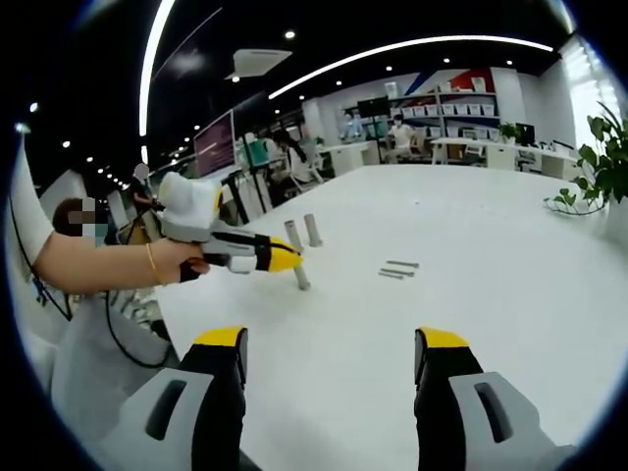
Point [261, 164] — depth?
around 1.87 m
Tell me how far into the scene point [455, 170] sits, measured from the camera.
around 0.75 m
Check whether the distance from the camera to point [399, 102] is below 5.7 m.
yes
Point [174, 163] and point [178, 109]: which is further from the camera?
point [174, 163]
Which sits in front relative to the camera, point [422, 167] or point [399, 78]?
point [422, 167]
